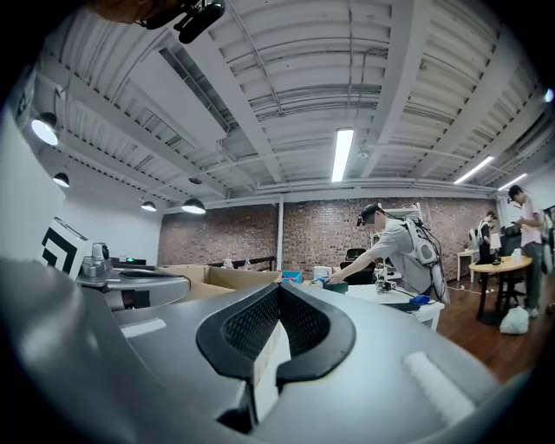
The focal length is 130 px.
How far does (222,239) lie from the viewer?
11.975 ft

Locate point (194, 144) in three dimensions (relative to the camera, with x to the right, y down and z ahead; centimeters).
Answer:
(-133.4, -117.1, 168.1)

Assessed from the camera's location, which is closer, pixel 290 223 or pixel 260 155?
pixel 260 155

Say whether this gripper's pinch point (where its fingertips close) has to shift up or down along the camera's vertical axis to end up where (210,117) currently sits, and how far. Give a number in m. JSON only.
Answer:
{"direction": "up", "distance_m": 1.316}

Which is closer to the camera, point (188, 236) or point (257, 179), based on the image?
point (257, 179)

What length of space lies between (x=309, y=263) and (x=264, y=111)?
3.022 meters

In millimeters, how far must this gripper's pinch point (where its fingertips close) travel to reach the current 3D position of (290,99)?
2025

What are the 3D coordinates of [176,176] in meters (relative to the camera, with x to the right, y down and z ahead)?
(-2.928, -1.201, 3.055)

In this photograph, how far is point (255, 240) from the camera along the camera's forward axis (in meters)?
3.366

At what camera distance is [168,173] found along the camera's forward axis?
2859 millimetres

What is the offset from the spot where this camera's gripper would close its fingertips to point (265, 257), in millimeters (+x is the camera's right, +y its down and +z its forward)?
(-277, 771, 2547)

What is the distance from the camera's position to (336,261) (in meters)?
2.737

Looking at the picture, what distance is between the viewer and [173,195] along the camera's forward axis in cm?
388.5

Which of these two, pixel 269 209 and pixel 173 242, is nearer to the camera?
pixel 269 209

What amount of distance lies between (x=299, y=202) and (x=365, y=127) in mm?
2159

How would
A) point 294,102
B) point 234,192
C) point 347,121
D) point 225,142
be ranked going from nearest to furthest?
point 294,102 < point 347,121 < point 225,142 < point 234,192

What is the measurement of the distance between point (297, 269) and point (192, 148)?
345.5cm

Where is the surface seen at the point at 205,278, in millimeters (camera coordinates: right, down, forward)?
(-379, 311, 587)

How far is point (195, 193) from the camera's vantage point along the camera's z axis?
427.1cm

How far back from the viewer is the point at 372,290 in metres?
0.954

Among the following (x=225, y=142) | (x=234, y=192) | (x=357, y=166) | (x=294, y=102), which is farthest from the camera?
(x=234, y=192)

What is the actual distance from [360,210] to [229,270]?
3.162 meters

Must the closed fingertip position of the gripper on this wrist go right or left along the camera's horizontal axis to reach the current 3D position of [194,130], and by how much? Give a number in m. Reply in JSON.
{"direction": "left", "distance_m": 1.155}

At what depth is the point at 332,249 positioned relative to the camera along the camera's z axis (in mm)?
2819

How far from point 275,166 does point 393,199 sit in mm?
2983

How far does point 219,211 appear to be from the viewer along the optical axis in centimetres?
392.1

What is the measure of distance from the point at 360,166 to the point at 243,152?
2.398 m
